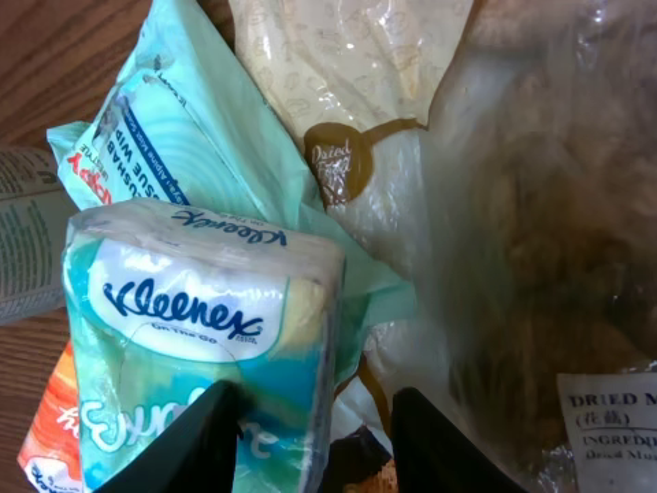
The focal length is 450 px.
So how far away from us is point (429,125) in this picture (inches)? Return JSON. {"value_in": 4.1}
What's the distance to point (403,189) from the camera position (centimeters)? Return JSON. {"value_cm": 11.1}
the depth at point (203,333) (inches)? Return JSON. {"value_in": 3.3}
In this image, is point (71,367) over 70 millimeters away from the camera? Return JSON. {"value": true}
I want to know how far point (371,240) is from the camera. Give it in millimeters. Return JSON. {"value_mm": 117}
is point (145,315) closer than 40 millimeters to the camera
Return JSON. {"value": false}
